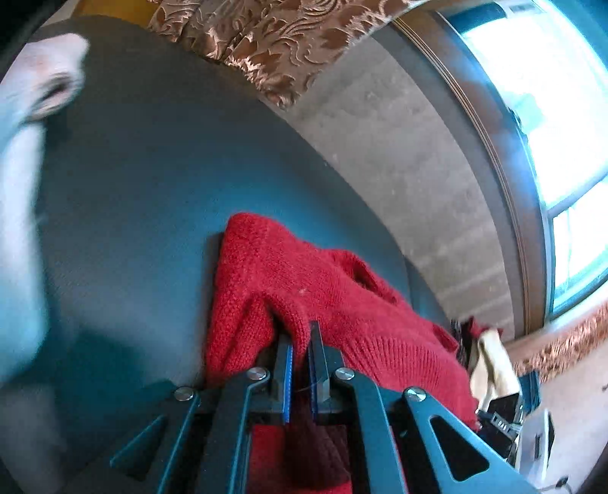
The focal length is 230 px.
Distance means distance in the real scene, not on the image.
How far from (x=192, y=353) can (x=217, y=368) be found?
0.042ft

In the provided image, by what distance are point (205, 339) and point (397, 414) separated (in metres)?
0.085

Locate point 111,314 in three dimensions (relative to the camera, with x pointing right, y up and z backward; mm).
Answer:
(-73, -20, -66)

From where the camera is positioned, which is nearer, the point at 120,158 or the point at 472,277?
the point at 120,158

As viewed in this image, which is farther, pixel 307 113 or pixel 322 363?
pixel 307 113

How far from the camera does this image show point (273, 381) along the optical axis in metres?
0.075

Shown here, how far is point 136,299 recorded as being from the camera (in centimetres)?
7.7

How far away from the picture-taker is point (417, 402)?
0.198ft

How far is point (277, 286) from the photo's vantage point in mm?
123

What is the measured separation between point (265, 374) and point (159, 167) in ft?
0.402

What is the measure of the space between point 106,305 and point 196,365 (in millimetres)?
46

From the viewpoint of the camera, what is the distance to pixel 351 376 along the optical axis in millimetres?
76

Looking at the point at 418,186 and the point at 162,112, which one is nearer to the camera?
the point at 162,112

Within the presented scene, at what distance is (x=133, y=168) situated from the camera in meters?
0.094

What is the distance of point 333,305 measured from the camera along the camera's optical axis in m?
0.146

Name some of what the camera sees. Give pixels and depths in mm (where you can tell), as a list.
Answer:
- dark round table (152, 197): 99 mm
- pale garment (22, 190)
- bright window (562, 99)

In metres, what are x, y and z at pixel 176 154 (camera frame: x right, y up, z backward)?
(-0.079, 0.070, -0.121)

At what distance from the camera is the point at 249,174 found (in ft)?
0.560
